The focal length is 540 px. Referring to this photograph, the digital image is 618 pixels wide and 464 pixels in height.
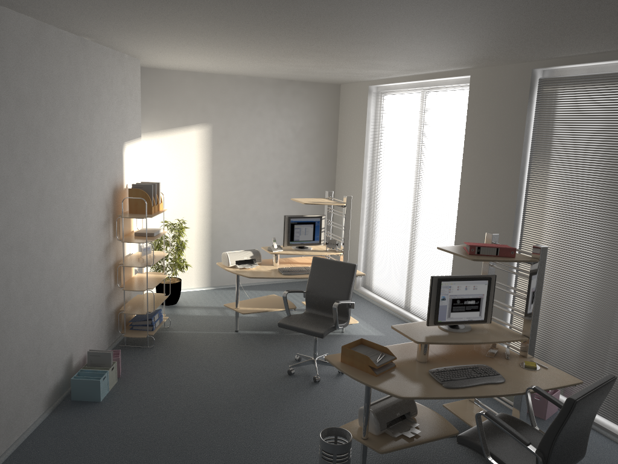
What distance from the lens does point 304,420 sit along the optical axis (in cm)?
432

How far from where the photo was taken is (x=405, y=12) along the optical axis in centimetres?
311

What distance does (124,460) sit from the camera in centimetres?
371

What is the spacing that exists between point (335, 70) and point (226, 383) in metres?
3.69

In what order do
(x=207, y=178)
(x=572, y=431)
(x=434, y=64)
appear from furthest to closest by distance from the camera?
(x=207, y=178) > (x=434, y=64) > (x=572, y=431)

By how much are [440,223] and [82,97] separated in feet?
13.3

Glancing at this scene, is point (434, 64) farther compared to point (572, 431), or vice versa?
point (434, 64)

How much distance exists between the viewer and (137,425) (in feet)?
13.6

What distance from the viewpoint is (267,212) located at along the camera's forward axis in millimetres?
7869

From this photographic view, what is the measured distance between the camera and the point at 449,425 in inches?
150

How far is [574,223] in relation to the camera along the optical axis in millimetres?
4571

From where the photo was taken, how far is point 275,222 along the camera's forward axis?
7956 mm

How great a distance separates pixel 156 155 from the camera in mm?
7044

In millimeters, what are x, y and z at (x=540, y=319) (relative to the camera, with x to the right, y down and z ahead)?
(2134, 810, 4936)

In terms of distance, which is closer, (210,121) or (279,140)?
(210,121)

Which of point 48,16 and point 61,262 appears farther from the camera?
point 61,262

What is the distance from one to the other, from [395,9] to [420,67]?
8.71 ft

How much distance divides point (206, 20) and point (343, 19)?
0.94m

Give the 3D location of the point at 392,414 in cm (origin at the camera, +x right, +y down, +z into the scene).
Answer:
(58, 126, 372)

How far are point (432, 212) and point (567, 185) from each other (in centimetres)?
185

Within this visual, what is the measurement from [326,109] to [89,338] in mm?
4707

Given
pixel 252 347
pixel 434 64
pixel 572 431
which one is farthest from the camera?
pixel 252 347

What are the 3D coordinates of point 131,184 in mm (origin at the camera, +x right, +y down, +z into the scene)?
(-1962, -523, 5907)
